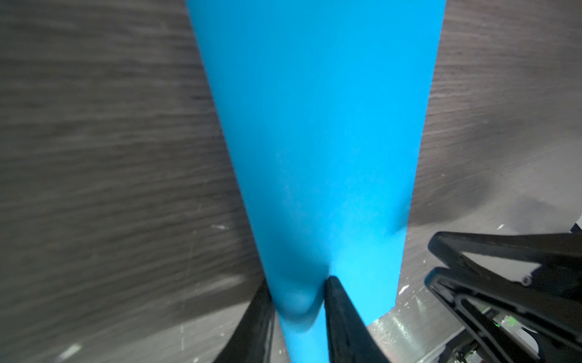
(1) how far away is the blue paper sheet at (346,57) from the camera in this shot
Report lengths in millimeters.
Solution: roughly 59 millimeters
(2) How far do I need to slide sideways to line up with the blue paper sheet in millimeters?
Solution: right: 15 millimeters
